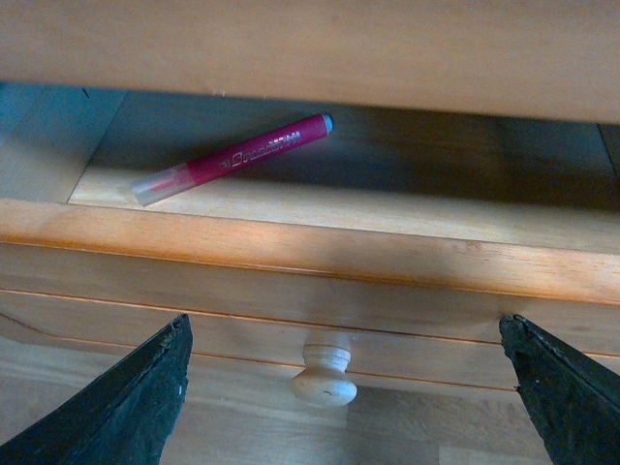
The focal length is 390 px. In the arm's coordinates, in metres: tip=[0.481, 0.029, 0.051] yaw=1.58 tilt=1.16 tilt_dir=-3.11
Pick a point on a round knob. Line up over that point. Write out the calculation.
Round knob: at (325, 373)
Spot straight below the gripper: (340, 323)
Error right in the picture ~ -0.004 m
Error up in the picture ~ -0.002 m
Picture right, in the arm's axes = (cos(yaw), sin(yaw)) = (cos(1.58), sin(1.58)) = (-0.009, 1.000)
Picture up, in the arm's axes = (-sin(yaw), cos(yaw)) = (-1.000, -0.009)
Move = error right * picture right + error up * picture up = -0.004 * (-0.009, 1.000) + (-0.002) * (-1.000, -0.009) = (0.002, -0.004) m
Goal = tip + move = (0.481, 0.029) + (0.002, -0.004) = (0.483, 0.025) m
Length of the move = sqrt(0.002**2 + (-0.004)**2) = 0.004 m
Lined up already (within 0.02 m)? 0.004 < 0.02, so yes
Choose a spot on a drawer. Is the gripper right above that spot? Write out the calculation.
Drawer: at (310, 253)
Spot straight below the gripper: (340, 323)
Error right in the picture ~ -0.007 m
Error up in the picture ~ 0.009 m
Picture right, in the arm's axes = (cos(yaw), sin(yaw)) = (cos(1.58), sin(1.58)) = (-0.009, 1.000)
Picture up, in the arm's axes = (-sin(yaw), cos(yaw)) = (-1.000, -0.009)
Move = error right * picture right + error up * picture up = -0.007 * (-0.009, 1.000) + 0.009 * (-1.000, -0.009) = (-0.009, -0.007) m
Goal = tip + move = (0.481, 0.029) + (-0.009, -0.007) = (0.472, 0.022) m
Length of the move = sqrt((-0.009)**2 + (-0.007)**2) = 0.011 m
Lined up (within 0.02 m)? 0.011 < 0.02, so yes
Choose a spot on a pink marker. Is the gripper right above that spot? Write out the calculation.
Pink marker: at (232, 159)
Spot straight below the gripper: (340, 323)
Error right in the picture ~ -0.059 m
Error up in the picture ~ 0.134 m
Picture right, in the arm's axes = (cos(yaw), sin(yaw)) = (cos(1.58), sin(1.58)) = (-0.009, 1.000)
Picture up, in the arm's axes = (-sin(yaw), cos(yaw)) = (-1.000, -0.009)
Move = error right * picture right + error up * picture up = -0.059 * (-0.009, 1.000) + 0.134 * (-1.000, -0.009) = (-0.133, -0.060) m
Goal = tip + move = (0.481, 0.029) + (-0.133, -0.060) = (0.348, -0.031) m
Length of the move = sqrt((-0.133)**2 + (-0.060)**2) = 0.146 m
Lined up (within 0.02 m)? 0.146 >= 0.02, so no
